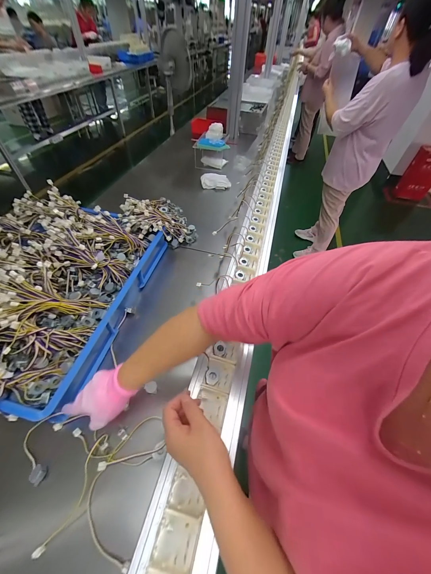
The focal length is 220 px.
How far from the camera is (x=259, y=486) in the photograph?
0.311 metres

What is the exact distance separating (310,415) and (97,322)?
0.505 m

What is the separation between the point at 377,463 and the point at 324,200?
1667mm

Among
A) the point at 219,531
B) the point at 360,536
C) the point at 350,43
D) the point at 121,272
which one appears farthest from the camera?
the point at 350,43

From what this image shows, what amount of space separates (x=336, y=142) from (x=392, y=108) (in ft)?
0.835

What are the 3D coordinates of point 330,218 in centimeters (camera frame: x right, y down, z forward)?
(84.2, -50.5, 163.7)

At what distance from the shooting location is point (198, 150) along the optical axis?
1210 millimetres

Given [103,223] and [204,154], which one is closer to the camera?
[103,223]

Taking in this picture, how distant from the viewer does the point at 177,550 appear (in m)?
0.274

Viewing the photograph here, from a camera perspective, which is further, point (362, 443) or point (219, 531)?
point (219, 531)

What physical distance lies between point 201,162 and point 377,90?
0.897 metres

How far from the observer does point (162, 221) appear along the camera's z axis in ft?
2.443

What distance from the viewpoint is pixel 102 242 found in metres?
0.626

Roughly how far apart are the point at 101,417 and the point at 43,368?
17.6 cm

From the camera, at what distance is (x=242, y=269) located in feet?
1.885

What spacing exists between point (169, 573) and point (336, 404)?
279 mm

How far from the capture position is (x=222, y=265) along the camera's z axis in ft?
2.726

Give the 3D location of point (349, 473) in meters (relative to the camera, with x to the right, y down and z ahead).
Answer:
(0.112, 0.156, 0.187)

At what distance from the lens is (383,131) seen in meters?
1.197

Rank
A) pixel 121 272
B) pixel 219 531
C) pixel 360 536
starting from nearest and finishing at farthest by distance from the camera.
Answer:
pixel 360 536
pixel 219 531
pixel 121 272

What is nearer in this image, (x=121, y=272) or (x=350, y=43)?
(x=121, y=272)

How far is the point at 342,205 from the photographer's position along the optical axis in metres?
1.563

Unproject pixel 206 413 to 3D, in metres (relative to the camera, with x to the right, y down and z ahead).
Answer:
(-0.014, 0.209, 0.370)
